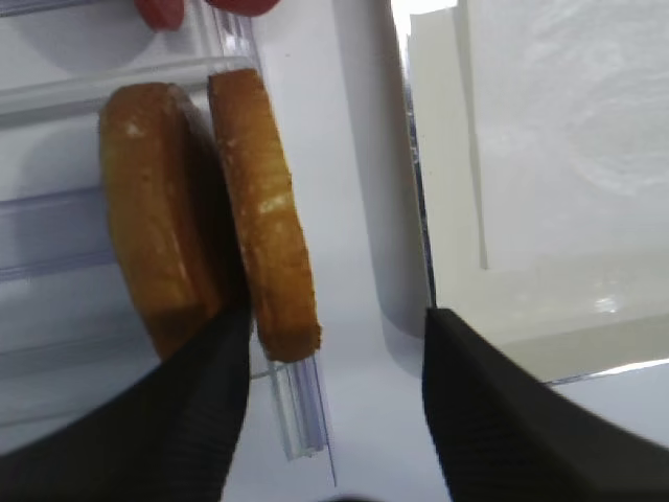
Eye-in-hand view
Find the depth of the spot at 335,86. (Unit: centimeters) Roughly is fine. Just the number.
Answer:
22
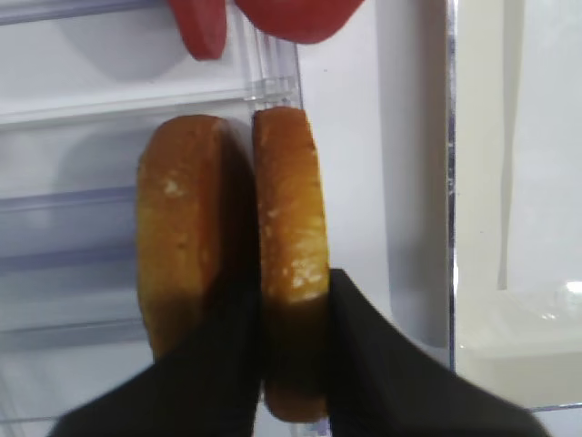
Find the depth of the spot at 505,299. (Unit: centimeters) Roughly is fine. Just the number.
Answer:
22
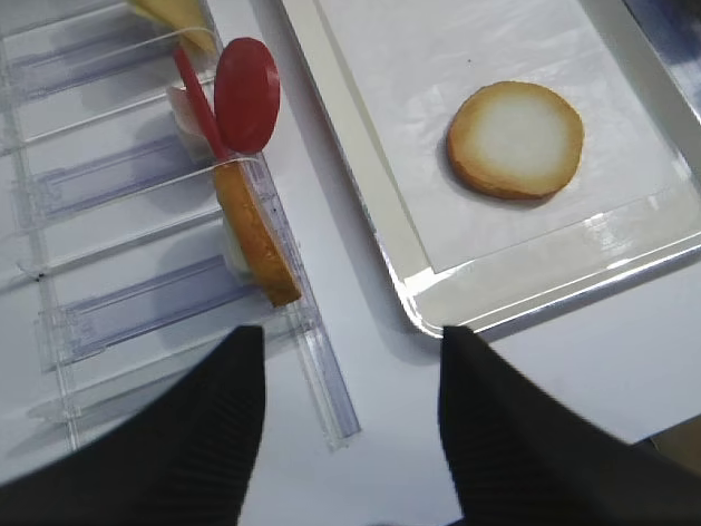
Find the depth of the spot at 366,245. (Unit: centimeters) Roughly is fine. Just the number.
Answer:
40
